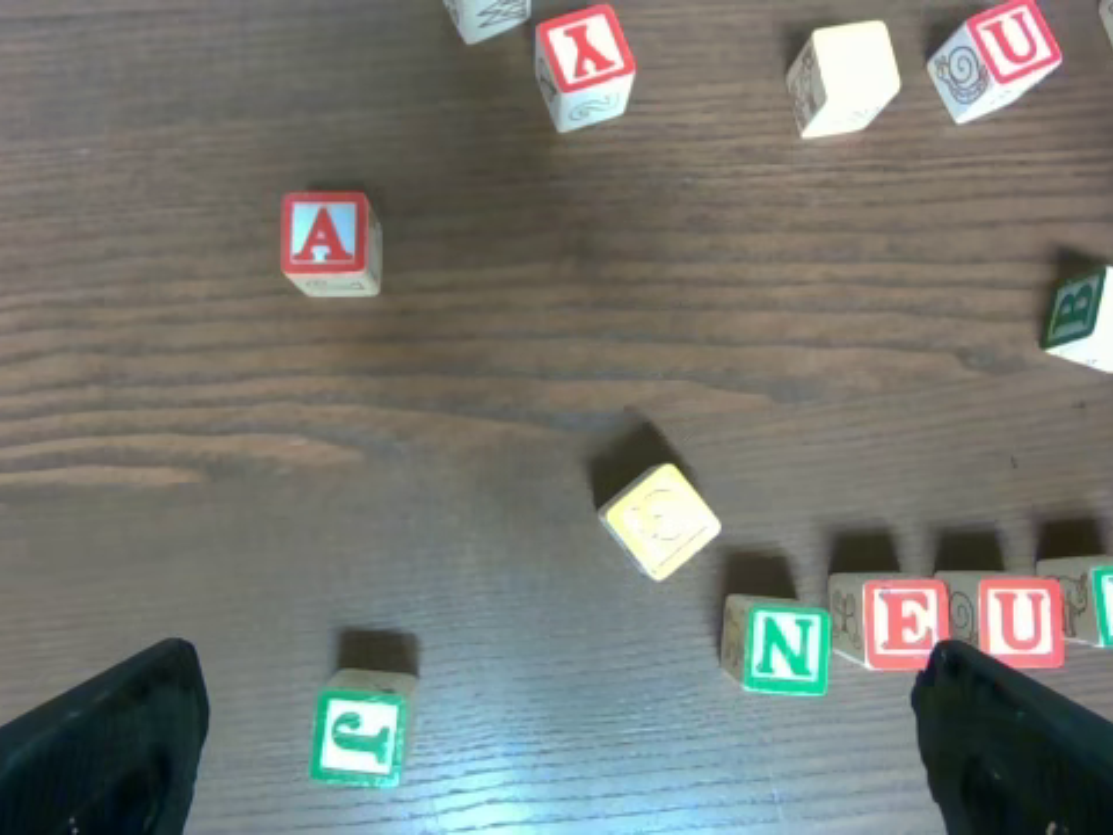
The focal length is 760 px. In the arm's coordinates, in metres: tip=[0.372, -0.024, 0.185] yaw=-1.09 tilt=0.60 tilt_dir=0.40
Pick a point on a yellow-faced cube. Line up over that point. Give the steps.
Yellow-faced cube: at (659, 520)
Going straight down, the gripper lands at: (520, 580)
Offset right in the image ≈ 0.047 m
Offset up in the image ≈ 0.023 m
Image right, in the arm's axes = (cos(yaw), sin(yaw)) = (cos(-1.09), sin(-1.09)) = (0.462, -0.887)
Image up, in the arm's axes = (-sin(yaw), cos(yaw)) = (0.887, 0.462)
Move = offset right × image right + offset up × image up = 0.047 × (0.462, -0.887) + 0.023 × (0.887, 0.462) = (0.042, -0.031) m
Target = tip + move = (0.372, -0.024) + (0.042, -0.031) = (0.414, -0.055) m
Distance to move = √(0.042² + (-0.031)²) = 0.052 m
Already lined up (within 0.02 m)? 0.052 ≥ 0.02, so no
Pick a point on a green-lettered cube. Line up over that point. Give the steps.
Green-lettered cube: at (360, 731)
Going straight down, the gripper lands at: (520, 580)
Offset right in the image ≈ -0.052 m
Offset up in the image ≈ -0.048 m
Image right, in the arm's axes = (cos(yaw), sin(yaw)) = (cos(-1.09), sin(-1.09)) = (0.462, -0.887)
Image up, in the arm's axes = (-sin(yaw), cos(yaw)) = (0.887, 0.462)
Move = offset right × image right + offset up × image up = -0.052 × (0.462, -0.887) + (-0.048) × (0.887, 0.462) = (-0.067, 0.024) m
Target = tip + move = (0.372, -0.024) + (-0.067, 0.024) = (0.305, 0.000) m
Distance to move = √((-0.067)² + 0.024²) = 0.071 m
Already lined up (within 0.02 m)? 0.071 ≥ 0.02, so no
